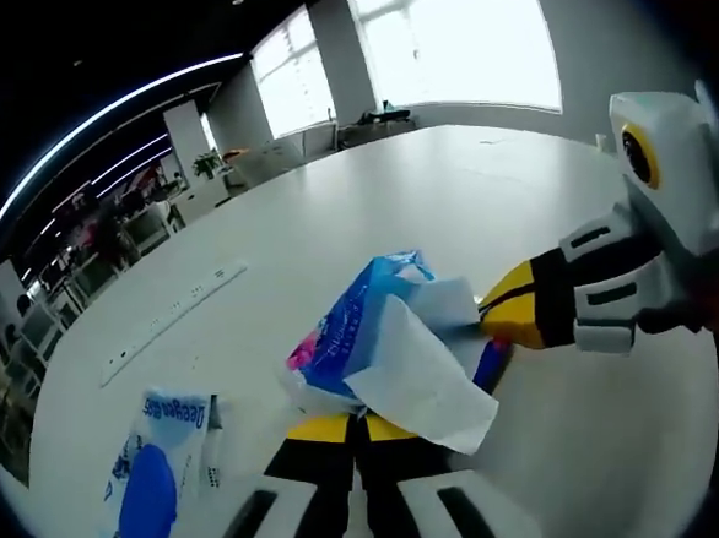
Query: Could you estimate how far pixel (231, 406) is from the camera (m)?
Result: 0.163m
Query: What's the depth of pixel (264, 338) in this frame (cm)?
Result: 22.0cm
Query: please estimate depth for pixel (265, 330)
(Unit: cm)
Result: 22.8cm
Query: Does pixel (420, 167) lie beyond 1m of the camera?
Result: no
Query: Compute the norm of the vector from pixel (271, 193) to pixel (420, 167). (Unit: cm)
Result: 43.0cm
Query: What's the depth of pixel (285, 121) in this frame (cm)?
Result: 333.5cm
